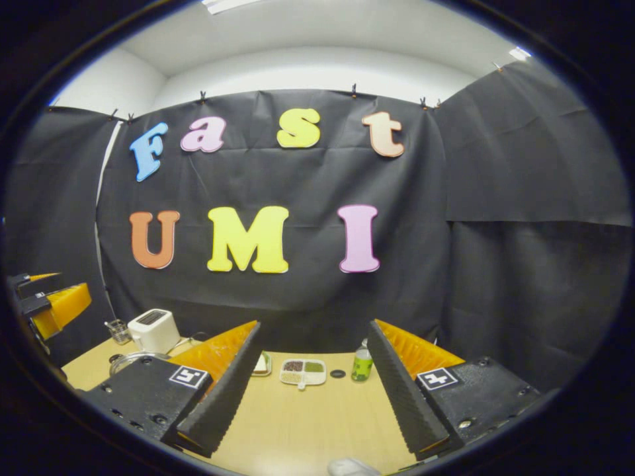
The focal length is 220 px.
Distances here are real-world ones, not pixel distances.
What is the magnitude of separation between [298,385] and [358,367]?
20.7cm

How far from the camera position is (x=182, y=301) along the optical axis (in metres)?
0.790

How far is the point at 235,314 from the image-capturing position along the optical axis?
830 mm

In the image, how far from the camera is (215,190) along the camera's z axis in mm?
843

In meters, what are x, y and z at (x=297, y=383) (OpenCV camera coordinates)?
(-0.064, 0.533, 0.533)

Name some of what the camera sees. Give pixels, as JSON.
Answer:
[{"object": "pot", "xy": [120, 361]}, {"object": "wooden table", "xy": [301, 422]}]

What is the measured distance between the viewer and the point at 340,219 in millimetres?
871

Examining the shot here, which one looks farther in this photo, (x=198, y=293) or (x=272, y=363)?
(x=198, y=293)

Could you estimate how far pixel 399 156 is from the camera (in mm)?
867

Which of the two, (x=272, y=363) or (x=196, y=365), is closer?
(x=196, y=365)

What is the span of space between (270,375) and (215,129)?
122.7 centimetres

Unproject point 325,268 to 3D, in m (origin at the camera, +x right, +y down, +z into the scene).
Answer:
(0.032, 0.141, 0.865)

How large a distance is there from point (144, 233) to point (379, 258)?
109.4cm

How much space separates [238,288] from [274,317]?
0.211 m

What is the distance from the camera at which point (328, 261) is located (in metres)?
0.866

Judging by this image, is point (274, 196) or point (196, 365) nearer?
point (196, 365)

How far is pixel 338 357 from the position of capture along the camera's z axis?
27.83 inches

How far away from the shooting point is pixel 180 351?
61.3 centimetres
